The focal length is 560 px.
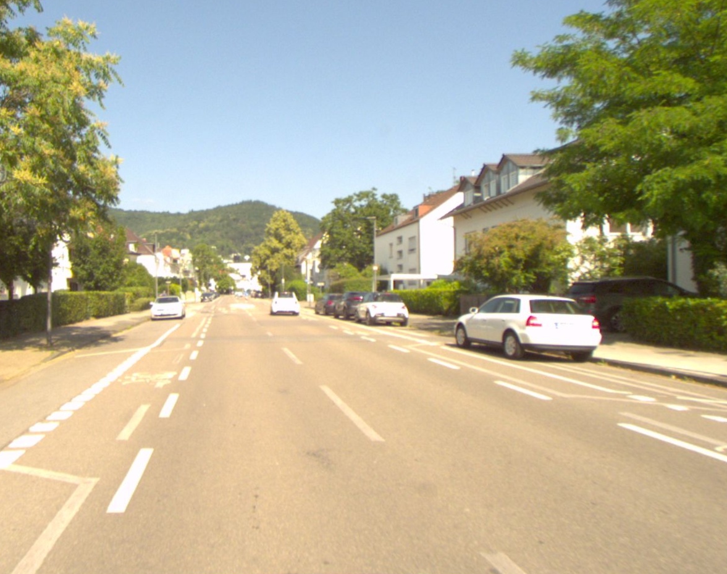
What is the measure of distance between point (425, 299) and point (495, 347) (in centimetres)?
1956

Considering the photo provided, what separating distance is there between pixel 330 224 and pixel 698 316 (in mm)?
65172

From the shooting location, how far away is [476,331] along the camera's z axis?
48.5ft

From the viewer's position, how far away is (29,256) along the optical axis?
15.0 m

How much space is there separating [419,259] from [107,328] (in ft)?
110

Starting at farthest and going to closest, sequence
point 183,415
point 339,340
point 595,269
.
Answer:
point 595,269 → point 339,340 → point 183,415

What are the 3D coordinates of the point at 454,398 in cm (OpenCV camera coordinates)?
(125, 170, 907)

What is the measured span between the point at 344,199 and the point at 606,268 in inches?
2267

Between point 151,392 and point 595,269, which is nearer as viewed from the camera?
point 151,392

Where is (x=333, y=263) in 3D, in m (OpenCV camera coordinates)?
(-4.85, -3.14, 75.90)

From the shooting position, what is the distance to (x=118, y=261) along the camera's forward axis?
111 ft

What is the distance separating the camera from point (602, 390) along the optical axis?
10271mm

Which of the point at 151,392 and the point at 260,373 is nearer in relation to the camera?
the point at 151,392

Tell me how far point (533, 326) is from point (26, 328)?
15.8 metres

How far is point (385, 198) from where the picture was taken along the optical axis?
7963 cm

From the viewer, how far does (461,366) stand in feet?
41.6

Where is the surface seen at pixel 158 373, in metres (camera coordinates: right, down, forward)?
(-4.21, 1.77, 10.78)

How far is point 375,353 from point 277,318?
1812cm

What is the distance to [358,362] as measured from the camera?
1287 cm

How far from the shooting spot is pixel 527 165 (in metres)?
35.0

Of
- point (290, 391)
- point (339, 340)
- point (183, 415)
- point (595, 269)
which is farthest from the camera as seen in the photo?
point (595, 269)

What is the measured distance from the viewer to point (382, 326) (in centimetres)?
2689

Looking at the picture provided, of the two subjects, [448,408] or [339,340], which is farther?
[339,340]
